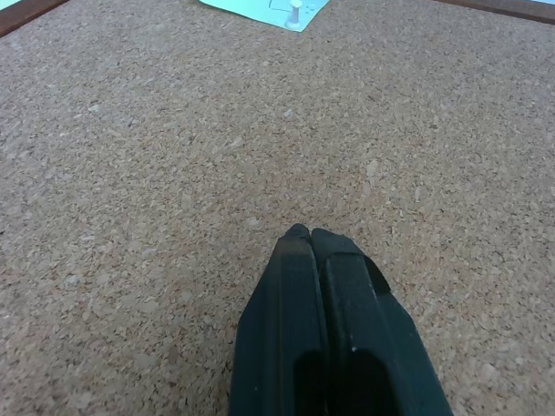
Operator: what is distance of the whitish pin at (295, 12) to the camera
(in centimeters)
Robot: The range from the camera to the whitish pin at (295, 12) is 18.3 cm.
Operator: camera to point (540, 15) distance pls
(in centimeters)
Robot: The depth of point (540, 15) is 19.2 cm.
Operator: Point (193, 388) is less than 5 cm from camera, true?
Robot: no
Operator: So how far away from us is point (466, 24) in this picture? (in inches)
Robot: Point (466, 24) lies at roughly 7.6 in from the camera.
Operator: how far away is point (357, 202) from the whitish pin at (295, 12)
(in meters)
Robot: Going straight from the whitish pin at (295, 12) to point (357, 202) covers 0.118 m.
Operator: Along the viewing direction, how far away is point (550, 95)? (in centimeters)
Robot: The distance between the lens and point (550, 95) is 15.6 cm.
